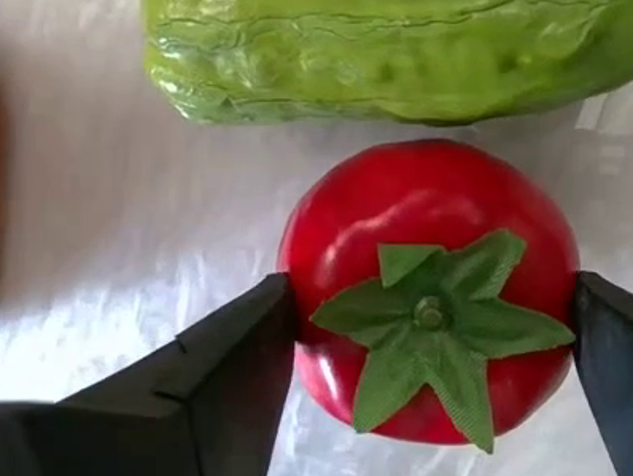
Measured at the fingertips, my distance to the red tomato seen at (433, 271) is 2.4cm.
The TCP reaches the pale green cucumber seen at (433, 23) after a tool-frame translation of 0.2cm to the left, 5.5cm up and 0.3cm back.
